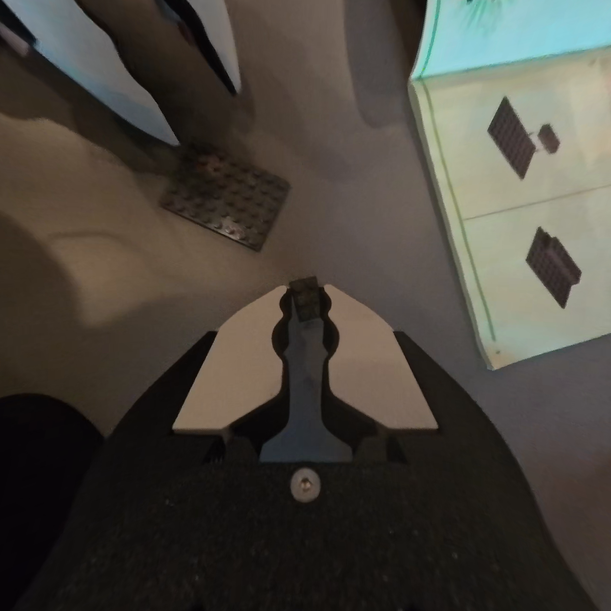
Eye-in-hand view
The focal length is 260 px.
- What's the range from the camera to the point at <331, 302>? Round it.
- 11 cm
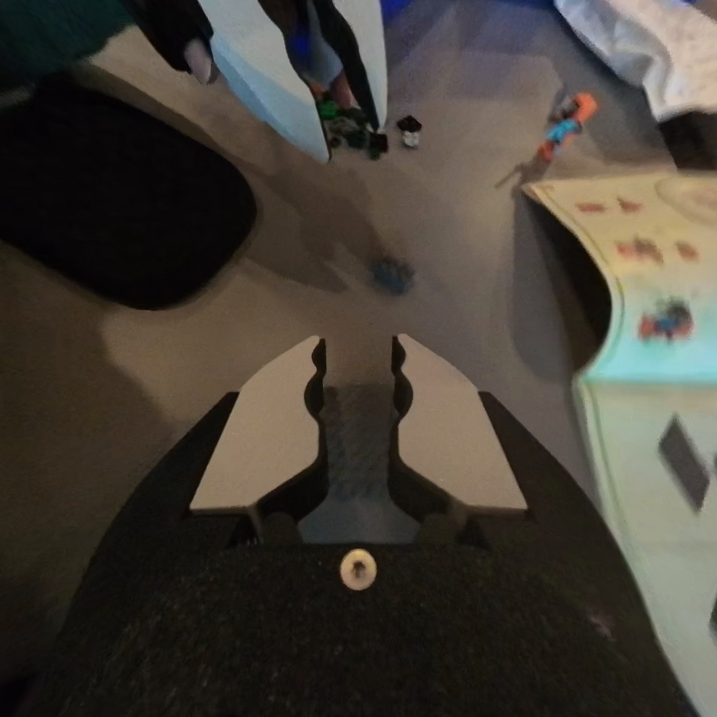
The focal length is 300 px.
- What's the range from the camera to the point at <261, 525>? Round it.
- 6 cm
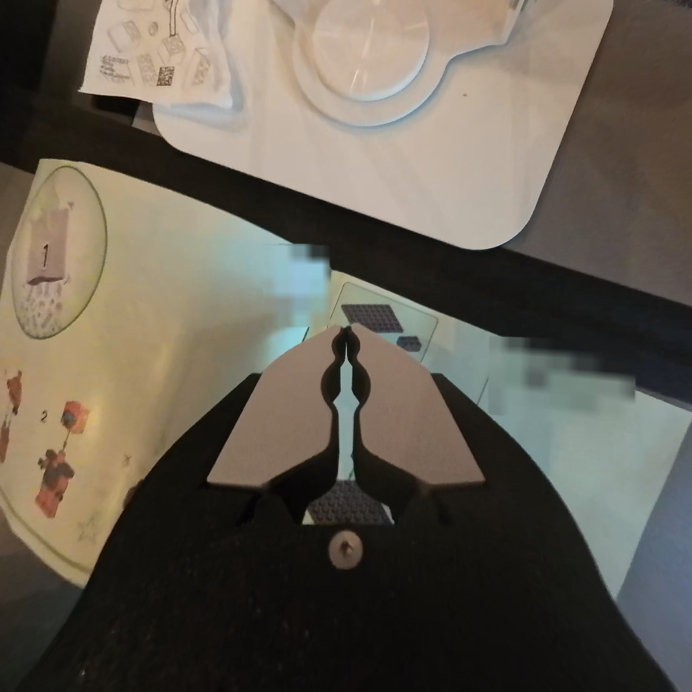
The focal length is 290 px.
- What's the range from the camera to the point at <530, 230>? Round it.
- 16 cm
